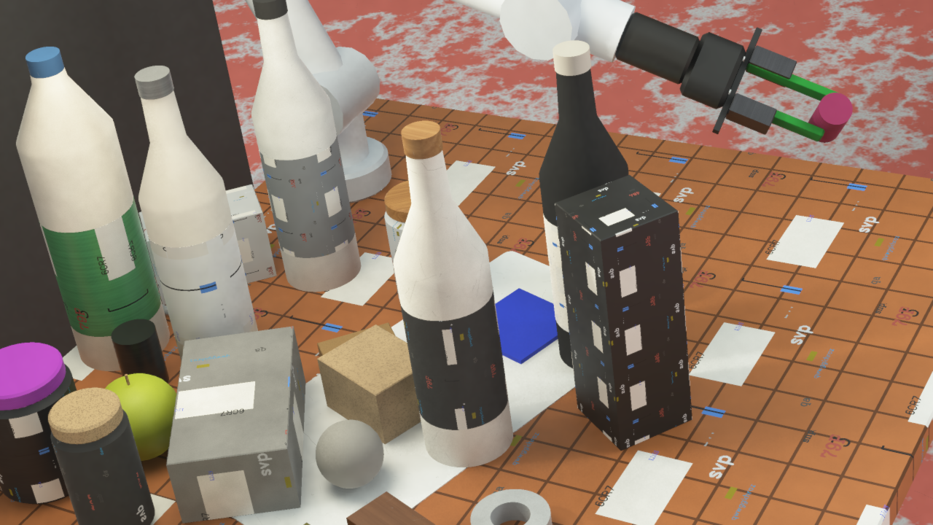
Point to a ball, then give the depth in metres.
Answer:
[349,453], 1.391 metres

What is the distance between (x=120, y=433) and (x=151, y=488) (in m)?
0.118

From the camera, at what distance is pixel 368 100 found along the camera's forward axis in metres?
1.809

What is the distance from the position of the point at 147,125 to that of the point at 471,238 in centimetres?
32.0

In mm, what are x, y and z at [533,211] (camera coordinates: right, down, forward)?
(70, -53, 1767)

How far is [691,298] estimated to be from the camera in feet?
5.247

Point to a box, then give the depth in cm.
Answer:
(625,310), 135.7 cm

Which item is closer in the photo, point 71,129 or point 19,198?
point 71,129

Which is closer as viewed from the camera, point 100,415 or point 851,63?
point 100,415

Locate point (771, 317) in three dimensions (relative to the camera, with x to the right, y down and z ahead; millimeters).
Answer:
(278, 50, 1558)

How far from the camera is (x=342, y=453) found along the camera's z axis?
4.566ft

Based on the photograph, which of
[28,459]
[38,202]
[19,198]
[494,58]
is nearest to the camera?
[28,459]

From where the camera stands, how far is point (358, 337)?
151.6cm

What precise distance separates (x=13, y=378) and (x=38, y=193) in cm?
18.9

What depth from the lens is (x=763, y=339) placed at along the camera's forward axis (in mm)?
1531

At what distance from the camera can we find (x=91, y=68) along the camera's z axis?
1920 mm

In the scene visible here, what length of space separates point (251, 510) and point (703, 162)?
0.662 meters

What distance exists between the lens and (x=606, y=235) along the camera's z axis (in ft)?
4.324

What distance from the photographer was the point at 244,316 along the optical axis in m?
1.563
